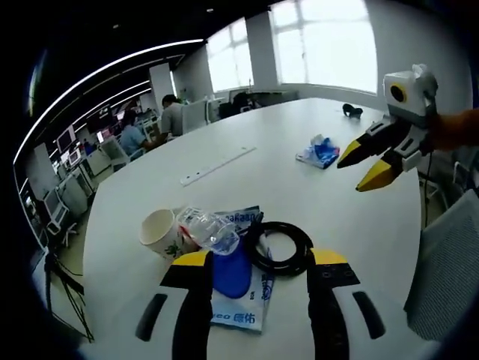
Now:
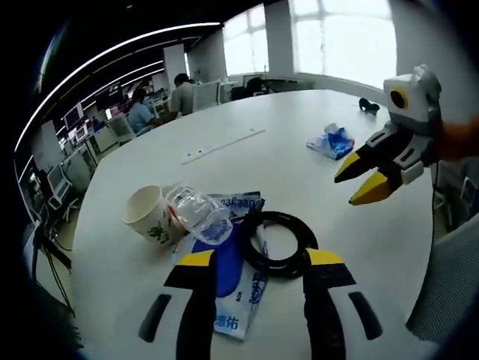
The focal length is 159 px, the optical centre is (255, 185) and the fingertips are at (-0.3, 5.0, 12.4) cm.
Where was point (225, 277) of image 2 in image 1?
[238, 280]
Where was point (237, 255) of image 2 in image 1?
[246, 261]
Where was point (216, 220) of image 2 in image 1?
[225, 234]
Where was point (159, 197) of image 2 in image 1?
[173, 219]
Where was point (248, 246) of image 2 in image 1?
[254, 253]
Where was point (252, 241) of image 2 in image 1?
[257, 248]
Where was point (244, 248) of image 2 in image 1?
[251, 255]
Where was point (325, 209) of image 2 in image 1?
[320, 215]
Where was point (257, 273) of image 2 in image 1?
[265, 274]
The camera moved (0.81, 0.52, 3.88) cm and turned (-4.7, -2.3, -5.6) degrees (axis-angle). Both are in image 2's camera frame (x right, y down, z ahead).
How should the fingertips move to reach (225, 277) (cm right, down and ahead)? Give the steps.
In image 1: (238, 280)
Lens distortion: too large to triangulate
Depth ≈ 16.6 cm
Right of the camera ≈ -3.6 cm
Down from the camera ≈ 11.2 cm
Offset = (right, down, depth) - fingertips = (-3.6, 11.2, 16.6) - (-0.3, 5.0, 12.4) = (-3.3, 6.2, 4.2) cm
Between the fingers? no
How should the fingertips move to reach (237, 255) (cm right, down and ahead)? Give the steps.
In image 1: (246, 261)
Lens distortion: too large to triangulate
Depth ≈ 19.0 cm
Right of the camera ≈ -2.2 cm
Down from the camera ≈ 9.0 cm
Offset = (right, down, depth) - fingertips = (-2.2, 9.0, 19.0) - (-0.3, 5.0, 12.4) = (-1.9, 4.0, 6.6) cm
Between the fingers? no
